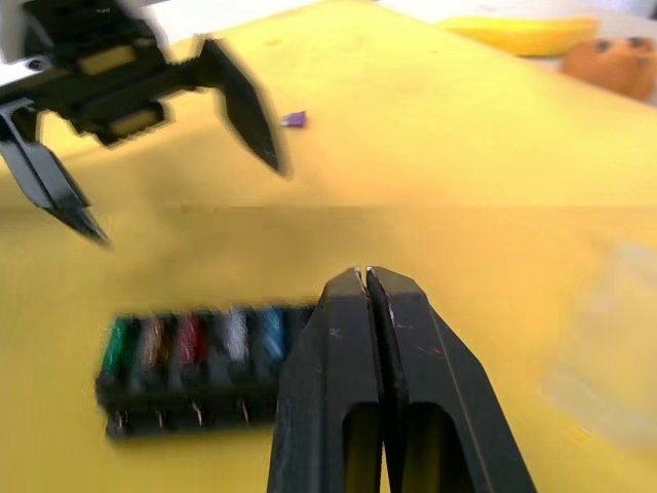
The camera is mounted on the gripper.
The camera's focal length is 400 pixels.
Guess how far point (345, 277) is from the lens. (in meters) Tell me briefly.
The distance between the lens and point (345, 277) is 0.087 m.
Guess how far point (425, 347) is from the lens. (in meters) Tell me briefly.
The distance between the lens and point (425, 347) is 0.065 m.
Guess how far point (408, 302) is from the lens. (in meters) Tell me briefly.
The distance between the lens and point (408, 302) is 0.074 m.
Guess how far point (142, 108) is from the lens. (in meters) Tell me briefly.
The distance between the lens and point (142, 108) is 0.194 m.
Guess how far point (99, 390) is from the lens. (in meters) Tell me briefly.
The distance between the lens and point (99, 390) is 0.145 m.
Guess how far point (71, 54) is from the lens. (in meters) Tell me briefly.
The distance between the lens and point (71, 54) is 0.156 m.
